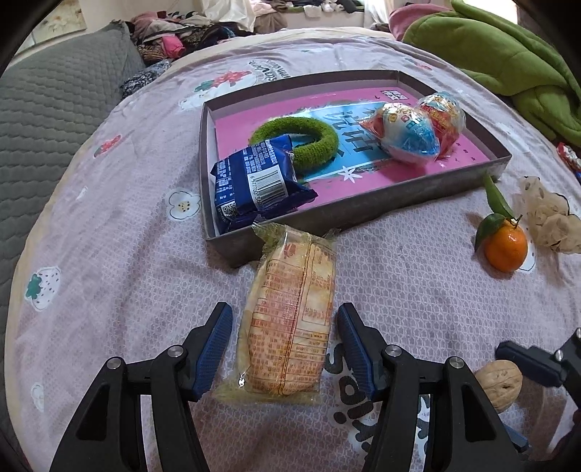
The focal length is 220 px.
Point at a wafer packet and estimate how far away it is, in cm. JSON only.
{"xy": [289, 320], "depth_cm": 9.8}
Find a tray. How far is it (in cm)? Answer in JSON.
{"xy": [363, 211], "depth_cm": 13.6}
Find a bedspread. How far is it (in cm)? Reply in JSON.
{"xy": [109, 254], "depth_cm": 15.8}
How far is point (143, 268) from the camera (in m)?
0.146
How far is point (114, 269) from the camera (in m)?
0.148
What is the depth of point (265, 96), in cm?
24.7
